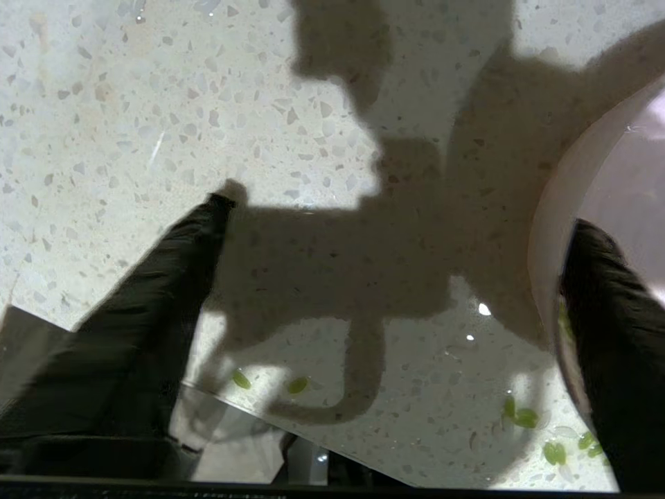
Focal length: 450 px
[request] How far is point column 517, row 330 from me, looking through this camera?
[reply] 17.5 cm.
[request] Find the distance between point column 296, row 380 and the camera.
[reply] 18.4 cm.
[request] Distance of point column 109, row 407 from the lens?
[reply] 7.1 cm.
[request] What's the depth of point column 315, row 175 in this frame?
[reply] 16.6 cm.
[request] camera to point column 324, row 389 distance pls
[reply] 18.4 cm.
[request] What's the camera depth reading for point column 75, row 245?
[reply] 17.6 cm.
